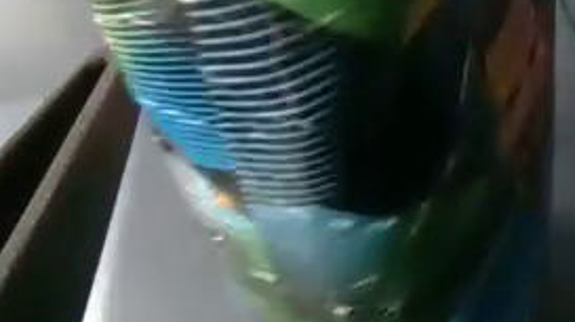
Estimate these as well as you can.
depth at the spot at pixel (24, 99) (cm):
26.5
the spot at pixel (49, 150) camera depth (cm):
10.1
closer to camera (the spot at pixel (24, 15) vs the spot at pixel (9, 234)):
spot at pixel (9, 234)
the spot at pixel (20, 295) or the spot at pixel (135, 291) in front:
spot at pixel (20, 295)
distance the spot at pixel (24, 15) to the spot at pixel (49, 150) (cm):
22.3
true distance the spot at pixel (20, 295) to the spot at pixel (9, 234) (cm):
1.0
